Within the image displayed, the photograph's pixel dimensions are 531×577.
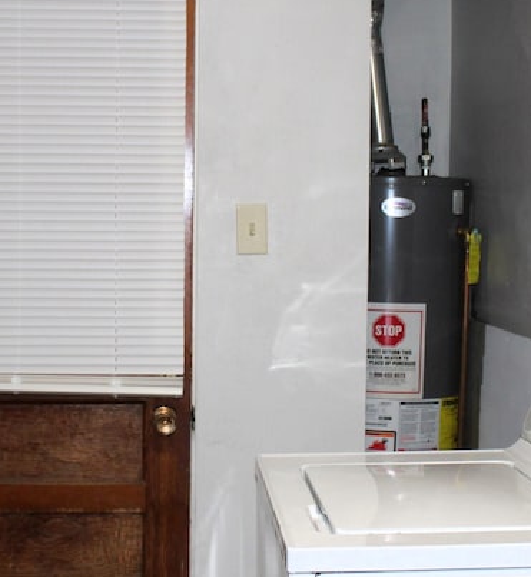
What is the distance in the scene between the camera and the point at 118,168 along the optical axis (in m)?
2.78

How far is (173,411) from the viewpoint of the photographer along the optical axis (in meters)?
2.82

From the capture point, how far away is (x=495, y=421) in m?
3.41

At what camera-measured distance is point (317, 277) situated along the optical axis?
2.81 meters

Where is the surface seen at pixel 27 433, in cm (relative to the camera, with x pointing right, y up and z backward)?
(-63, -38, -284)

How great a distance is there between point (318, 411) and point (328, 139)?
71 cm

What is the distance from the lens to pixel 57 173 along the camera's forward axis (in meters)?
2.78

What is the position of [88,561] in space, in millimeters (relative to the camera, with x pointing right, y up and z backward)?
(-468, -721, -2842)

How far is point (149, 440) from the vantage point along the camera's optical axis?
9.29ft

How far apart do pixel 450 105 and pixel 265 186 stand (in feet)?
4.35

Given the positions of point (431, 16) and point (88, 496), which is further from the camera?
point (431, 16)

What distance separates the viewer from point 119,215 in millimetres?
2789

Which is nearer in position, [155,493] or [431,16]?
[155,493]

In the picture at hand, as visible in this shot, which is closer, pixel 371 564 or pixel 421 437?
pixel 371 564

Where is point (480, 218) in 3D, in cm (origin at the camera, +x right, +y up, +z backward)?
(72, 24, -363)

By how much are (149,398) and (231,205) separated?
21.6 inches

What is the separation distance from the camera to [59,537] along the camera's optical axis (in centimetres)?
284

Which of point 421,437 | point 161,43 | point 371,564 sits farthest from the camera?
point 421,437

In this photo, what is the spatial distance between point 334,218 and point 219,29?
1.87 feet

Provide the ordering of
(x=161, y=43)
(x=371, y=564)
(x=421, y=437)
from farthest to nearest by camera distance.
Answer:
(x=421, y=437) > (x=161, y=43) > (x=371, y=564)

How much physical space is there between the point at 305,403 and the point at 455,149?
1.39m

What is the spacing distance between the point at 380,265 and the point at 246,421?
0.77 meters

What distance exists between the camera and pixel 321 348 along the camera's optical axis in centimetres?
282
